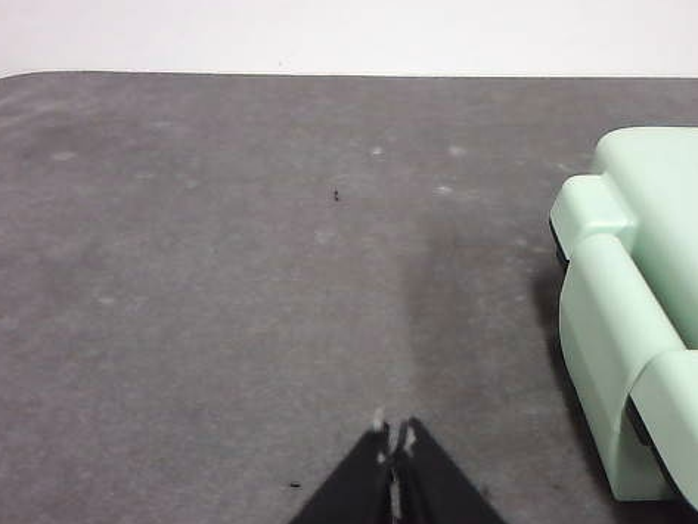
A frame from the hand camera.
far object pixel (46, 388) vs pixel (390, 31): Pixel (390, 31)
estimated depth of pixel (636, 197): 0.271 m
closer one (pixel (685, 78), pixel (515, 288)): Pixel (515, 288)
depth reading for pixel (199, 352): 0.322 m
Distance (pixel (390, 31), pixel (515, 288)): 0.387 m
